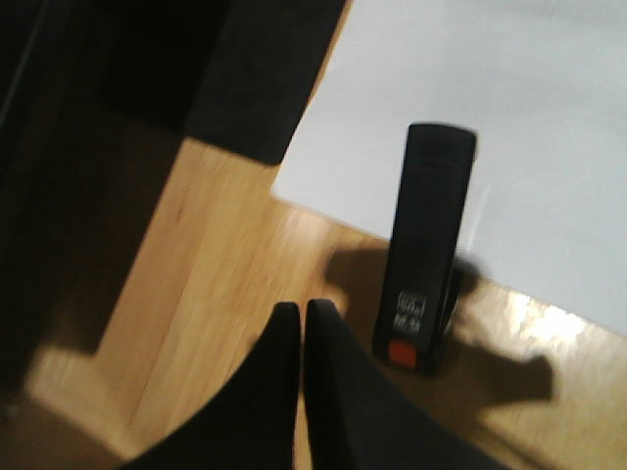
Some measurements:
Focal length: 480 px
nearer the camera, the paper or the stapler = The stapler.
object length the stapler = 12.7 centimeters.
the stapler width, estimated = 3.2 centimeters.
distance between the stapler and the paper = 11.6 centimeters.
